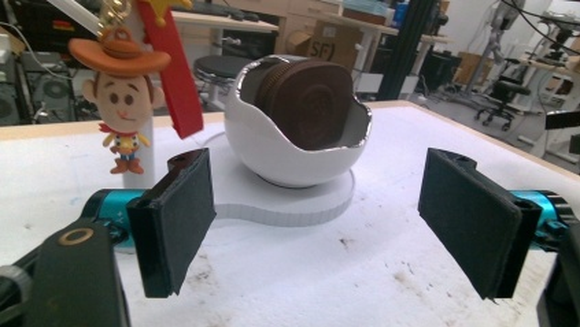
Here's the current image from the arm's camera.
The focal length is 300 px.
the white eggshell-shaped bowl near x=292, y=163 depth from viewpoint: 23.9 centimeters.
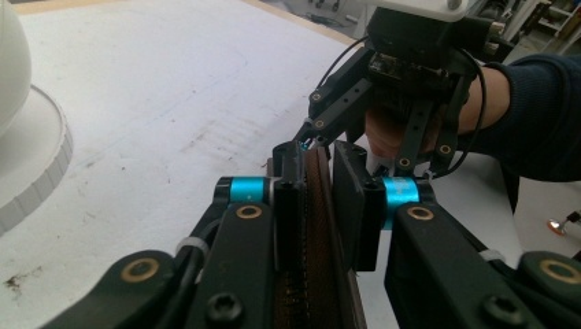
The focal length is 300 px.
pixel x=210, y=199 depth from viewpoint: 19.0 centimeters.
